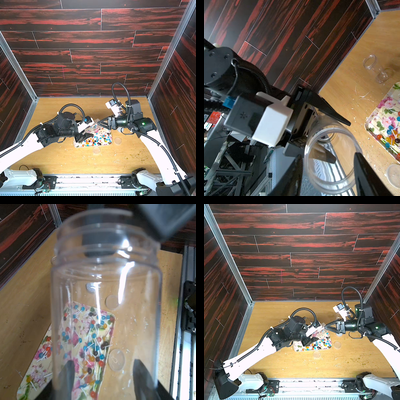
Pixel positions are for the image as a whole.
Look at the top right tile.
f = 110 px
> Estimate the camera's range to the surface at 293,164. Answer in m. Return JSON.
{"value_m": 0.077}
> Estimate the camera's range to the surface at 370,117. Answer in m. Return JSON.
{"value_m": 0.380}
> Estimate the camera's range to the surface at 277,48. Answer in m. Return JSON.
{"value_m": 0.679}
